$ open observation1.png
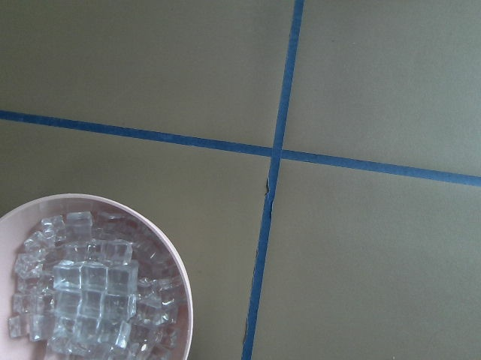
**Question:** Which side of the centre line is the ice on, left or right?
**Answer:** Left

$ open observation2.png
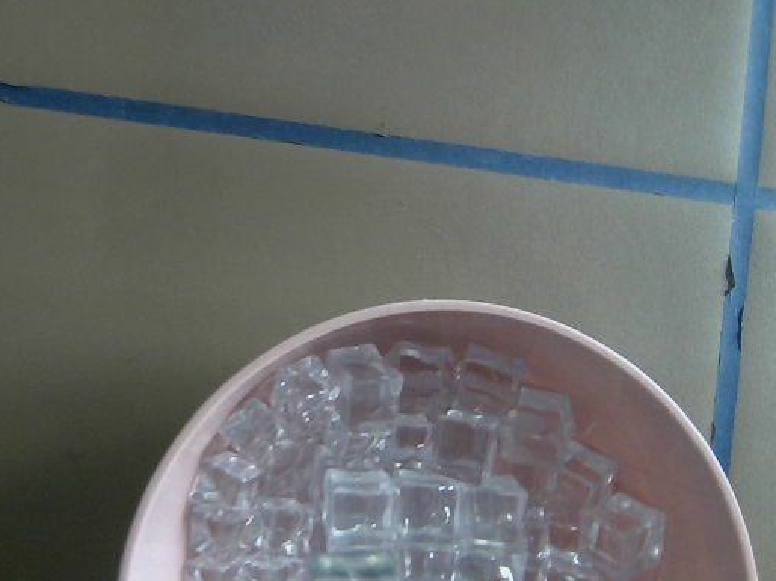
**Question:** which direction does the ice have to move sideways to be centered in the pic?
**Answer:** Left

